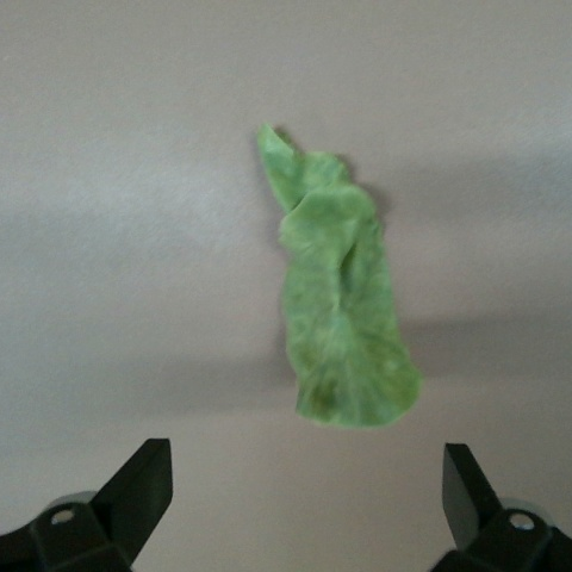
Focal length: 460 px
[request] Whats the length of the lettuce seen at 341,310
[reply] 0.138 meters
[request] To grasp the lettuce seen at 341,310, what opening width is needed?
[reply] 0.056 meters
